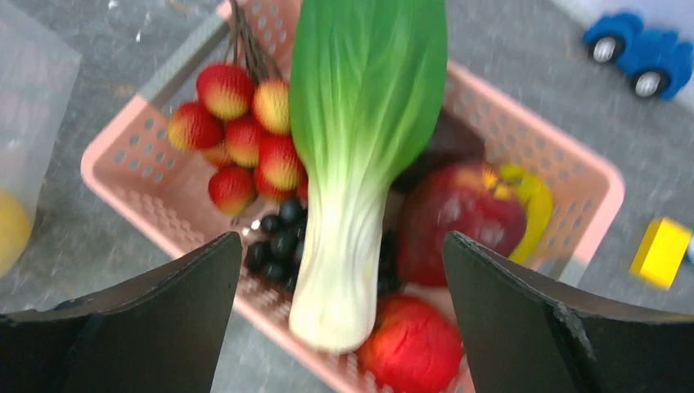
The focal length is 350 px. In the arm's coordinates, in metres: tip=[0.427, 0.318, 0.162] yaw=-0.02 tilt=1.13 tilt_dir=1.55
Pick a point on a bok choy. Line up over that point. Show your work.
Bok choy: at (367, 83)
Where the gripper would land: (340, 249)
Gap right in the picture: about 0.014 m
Gap up in the picture: about 0.085 m
Picture right, in the arm's axes = (cos(yaw), sin(yaw)) = (cos(-0.02), sin(-0.02)) = (1.000, -0.020)
Picture up, in the arm's axes = (-sin(yaw), cos(yaw)) = (0.020, 1.000)
Move = gap right * picture right + gap up * picture up = 0.014 * (1.000, -0.020) + 0.085 * (0.020, 1.000) = (0.016, 0.085) m
New position = tip + move = (0.427, 0.318) + (0.016, 0.085) = (0.443, 0.403) m
Length of the move = sqrt(0.016^2 + 0.085^2) = 0.086 m
Already lined up (within 0.02 m)? 0.086 >= 0.02, so no
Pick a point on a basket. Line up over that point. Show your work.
Basket: at (148, 178)
Where the gripper would land: (340, 249)
Gap right in the picture: about -0.150 m
Gap up in the picture: about 0.060 m
Picture right, in the arm's axes = (cos(yaw), sin(yaw)) = (cos(-0.02), sin(-0.02)) = (1.000, -0.020)
Picture up, in the arm's axes = (-sin(yaw), cos(yaw)) = (0.020, 1.000)
Move = gap right * picture right + gap up * picture up = -0.150 * (1.000, -0.020) + 0.060 * (0.020, 1.000) = (-0.149, 0.063) m
New position = tip + move = (0.427, 0.318) + (-0.149, 0.063) = (0.278, 0.381) m
Length of the move = sqrt((-0.149)^2 + 0.063^2) = 0.162 m
Already lined up (within 0.02 m)? 0.162 >= 0.02, so no
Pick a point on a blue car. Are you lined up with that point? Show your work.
Blue car: at (649, 53)
Where the gripper would land: (340, 249)
Gap right in the picture: about 0.270 m
Gap up in the picture: about 0.178 m
Picture right, in the arm's axes = (cos(yaw), sin(yaw)) = (cos(-0.02), sin(-0.02)) = (1.000, -0.020)
Picture up, in the arm's axes = (-sin(yaw), cos(yaw)) = (0.020, 1.000)
Move = gap right * picture right + gap up * picture up = 0.270 * (1.000, -0.020) + 0.178 * (0.020, 1.000) = (0.274, 0.173) m
New position = tip + move = (0.427, 0.318) + (0.274, 0.173) = (0.701, 0.491) m
Length of the move = sqrt(0.274^2 + 0.173^2) = 0.324 m
Lined up (within 0.02 m)? 0.324 >= 0.02, so no
